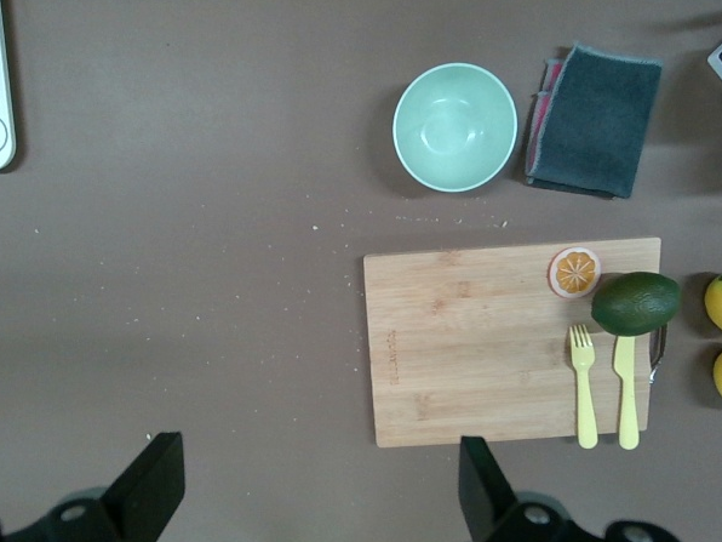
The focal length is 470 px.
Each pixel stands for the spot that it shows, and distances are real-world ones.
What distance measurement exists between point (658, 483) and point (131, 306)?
69.1cm

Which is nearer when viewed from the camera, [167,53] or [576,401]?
[167,53]

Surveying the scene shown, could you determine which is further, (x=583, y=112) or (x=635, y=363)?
(x=635, y=363)

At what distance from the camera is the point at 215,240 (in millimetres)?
535

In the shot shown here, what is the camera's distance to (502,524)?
10.3 centimetres

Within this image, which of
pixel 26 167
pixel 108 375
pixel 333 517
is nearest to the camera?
pixel 26 167

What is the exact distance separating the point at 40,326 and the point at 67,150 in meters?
0.215

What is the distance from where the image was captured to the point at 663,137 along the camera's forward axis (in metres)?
0.507

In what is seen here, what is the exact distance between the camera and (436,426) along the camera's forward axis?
56.3 centimetres

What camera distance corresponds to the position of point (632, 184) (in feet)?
1.628

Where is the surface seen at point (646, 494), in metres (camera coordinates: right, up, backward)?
(0.365, -0.286, -0.595)

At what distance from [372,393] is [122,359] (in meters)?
0.307

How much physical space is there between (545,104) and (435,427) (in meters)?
0.384

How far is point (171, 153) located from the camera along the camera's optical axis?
0.515m

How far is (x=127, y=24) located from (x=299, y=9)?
18.3 cm

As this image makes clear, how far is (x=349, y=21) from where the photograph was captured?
1.598 ft

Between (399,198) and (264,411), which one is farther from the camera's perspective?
(264,411)

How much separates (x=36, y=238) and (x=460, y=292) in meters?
0.493

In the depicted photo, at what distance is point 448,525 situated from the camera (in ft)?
1.992

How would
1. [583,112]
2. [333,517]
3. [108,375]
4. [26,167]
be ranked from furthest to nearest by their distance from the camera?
[333,517]
[108,375]
[26,167]
[583,112]

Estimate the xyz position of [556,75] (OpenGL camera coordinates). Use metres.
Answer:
(0.203, 0.203, -0.488)

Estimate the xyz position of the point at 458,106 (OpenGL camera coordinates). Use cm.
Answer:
(10.1, 17.0, -48.6)

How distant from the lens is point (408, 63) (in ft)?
1.623
